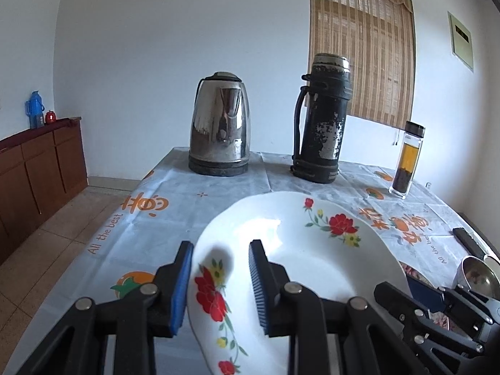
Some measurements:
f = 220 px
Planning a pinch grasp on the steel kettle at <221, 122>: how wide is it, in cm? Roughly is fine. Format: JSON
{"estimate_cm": 14}
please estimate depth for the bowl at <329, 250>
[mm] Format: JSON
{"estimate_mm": 163}
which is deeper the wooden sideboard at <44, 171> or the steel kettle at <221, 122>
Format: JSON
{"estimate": "wooden sideboard"}
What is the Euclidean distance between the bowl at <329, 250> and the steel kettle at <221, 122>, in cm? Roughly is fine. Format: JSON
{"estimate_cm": 40}
